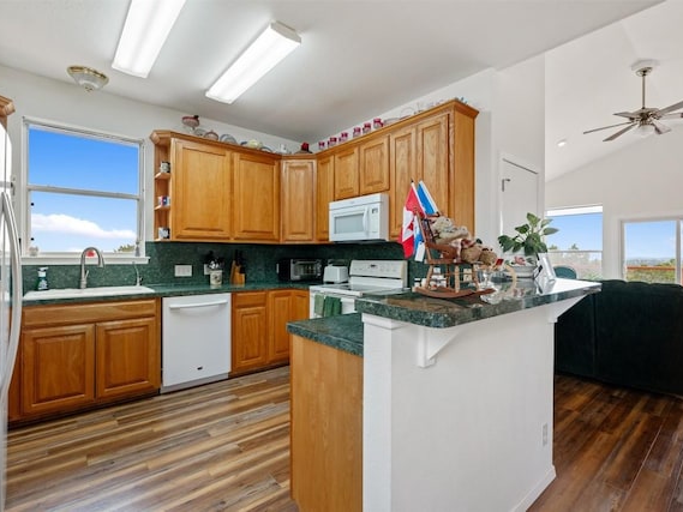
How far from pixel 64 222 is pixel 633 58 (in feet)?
19.2

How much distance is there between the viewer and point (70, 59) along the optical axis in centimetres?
263

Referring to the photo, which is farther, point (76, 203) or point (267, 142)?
point (267, 142)

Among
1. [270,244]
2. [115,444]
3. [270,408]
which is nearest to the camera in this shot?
[115,444]

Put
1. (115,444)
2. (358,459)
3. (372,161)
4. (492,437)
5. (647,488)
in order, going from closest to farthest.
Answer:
(358,459) < (492,437) < (647,488) < (115,444) < (372,161)

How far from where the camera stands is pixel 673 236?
611 cm

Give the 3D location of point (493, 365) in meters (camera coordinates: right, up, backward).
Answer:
(0.63, -0.45, -1.39)

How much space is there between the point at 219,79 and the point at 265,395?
2676 millimetres

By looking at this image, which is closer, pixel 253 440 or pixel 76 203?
pixel 253 440

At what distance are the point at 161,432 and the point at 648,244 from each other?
326 inches

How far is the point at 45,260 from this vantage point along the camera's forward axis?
2.95 m

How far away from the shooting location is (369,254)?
3.85m

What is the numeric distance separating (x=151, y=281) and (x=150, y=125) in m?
1.54

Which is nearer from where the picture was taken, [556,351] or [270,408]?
[270,408]

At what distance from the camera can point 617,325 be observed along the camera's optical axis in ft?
9.97

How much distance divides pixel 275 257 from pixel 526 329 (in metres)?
3.24

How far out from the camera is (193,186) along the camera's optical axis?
335 cm

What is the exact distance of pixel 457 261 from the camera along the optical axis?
126 centimetres

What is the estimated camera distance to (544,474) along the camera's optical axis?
1758 mm

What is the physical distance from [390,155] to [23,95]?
3.06 meters

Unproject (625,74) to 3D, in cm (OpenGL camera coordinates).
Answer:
(334, 213, -390)

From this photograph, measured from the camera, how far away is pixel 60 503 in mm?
1707

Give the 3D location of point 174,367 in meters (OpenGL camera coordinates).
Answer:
(-1.44, -0.97, -3.02)
